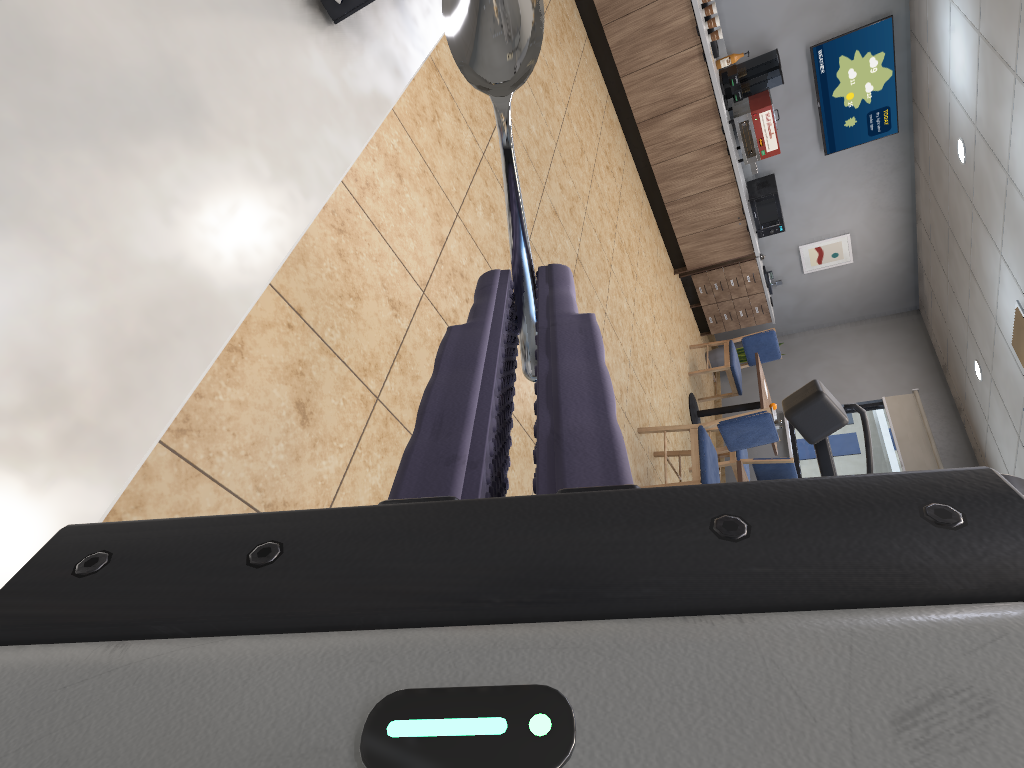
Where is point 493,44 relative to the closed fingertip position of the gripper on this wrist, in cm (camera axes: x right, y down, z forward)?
(-1.1, -7.1, -3.2)

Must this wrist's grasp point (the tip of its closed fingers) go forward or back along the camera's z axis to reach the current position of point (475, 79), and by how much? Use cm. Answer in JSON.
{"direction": "back", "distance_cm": 3.3}

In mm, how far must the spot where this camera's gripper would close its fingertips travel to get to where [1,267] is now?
257

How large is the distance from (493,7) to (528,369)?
113mm

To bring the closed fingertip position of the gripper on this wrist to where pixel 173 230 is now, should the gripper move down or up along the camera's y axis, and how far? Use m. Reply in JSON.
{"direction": "up", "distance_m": 0.064}

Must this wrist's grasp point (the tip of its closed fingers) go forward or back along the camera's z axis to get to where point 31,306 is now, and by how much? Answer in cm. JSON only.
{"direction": "forward", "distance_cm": 8.0}

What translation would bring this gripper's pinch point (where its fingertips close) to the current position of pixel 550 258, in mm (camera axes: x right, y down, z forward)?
(218, -699, 3227)

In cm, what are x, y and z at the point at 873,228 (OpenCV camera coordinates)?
(398.8, -171.5, 652.8)

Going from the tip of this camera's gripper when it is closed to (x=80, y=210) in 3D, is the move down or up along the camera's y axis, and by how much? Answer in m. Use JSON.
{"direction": "up", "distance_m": 0.063}

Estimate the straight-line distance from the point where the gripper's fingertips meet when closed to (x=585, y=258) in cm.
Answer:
391.8

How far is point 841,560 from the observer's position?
65 millimetres

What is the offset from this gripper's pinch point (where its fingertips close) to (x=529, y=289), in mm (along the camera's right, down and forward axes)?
(0, -3, -6)

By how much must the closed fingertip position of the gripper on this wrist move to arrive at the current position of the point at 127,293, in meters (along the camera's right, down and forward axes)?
(-0.218, -0.021, 0.122)

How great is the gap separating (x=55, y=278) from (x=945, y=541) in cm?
36.8

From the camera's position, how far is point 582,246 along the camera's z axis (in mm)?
3993

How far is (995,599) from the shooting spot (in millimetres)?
61

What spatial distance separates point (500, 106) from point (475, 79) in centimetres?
1.2

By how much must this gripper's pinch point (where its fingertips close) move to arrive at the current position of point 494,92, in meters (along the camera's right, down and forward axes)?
(-0.011, -0.056, -0.034)

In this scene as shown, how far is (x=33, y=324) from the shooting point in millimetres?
285

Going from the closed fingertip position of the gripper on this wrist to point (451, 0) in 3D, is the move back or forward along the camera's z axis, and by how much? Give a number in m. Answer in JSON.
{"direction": "back", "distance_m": 0.039}
